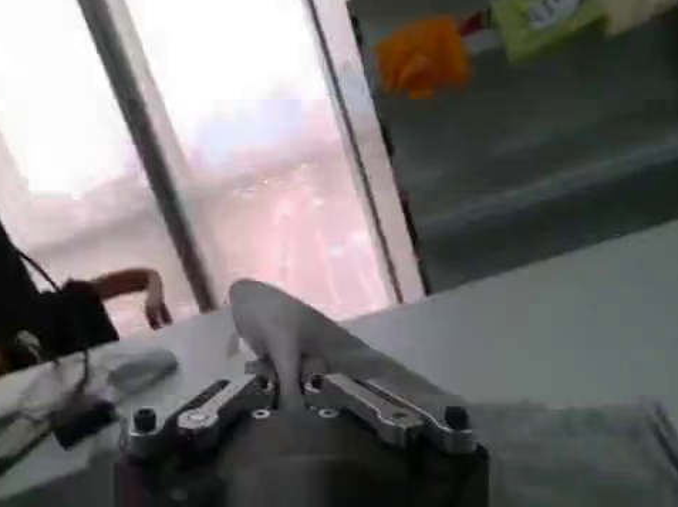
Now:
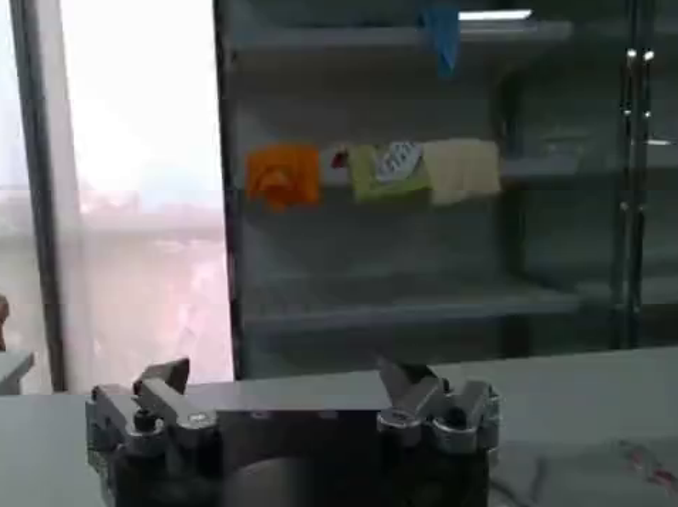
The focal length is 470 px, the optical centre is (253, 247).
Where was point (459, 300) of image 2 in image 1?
[659, 141]
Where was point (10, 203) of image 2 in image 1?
[127, 181]
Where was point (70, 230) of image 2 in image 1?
[186, 189]
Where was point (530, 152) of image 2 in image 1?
out of view
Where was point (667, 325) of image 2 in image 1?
out of view
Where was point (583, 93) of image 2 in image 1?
out of view
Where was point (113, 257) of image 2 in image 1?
[237, 206]
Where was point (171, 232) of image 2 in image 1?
[288, 164]
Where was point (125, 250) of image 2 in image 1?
[248, 195]
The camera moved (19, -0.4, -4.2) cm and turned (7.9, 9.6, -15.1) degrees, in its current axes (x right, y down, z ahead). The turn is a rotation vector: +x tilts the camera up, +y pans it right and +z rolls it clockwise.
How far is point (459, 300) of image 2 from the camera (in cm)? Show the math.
Same point in image 1: (659, 141)
Lens distortion: small
Without the rotation = (659, 141) rotated by (-7.9, -9.6, 15.1) degrees = (540, 301)
Shift in x = 540 - 459 = 81 px
Pixels from centre = 540 - 253 = 287 px
Depth = (focal length * move right - pixels from centre * move ahead) / shift = (470 * 19 - 287 * (-4.2)) / 81 = (8930 - (-1205.4)) / 81 = 10135.4 / 81 = 125.1 cm
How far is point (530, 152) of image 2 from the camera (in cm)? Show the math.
Same point in image 1: out of view, so can't triangulate
Depth: about 142.6 cm
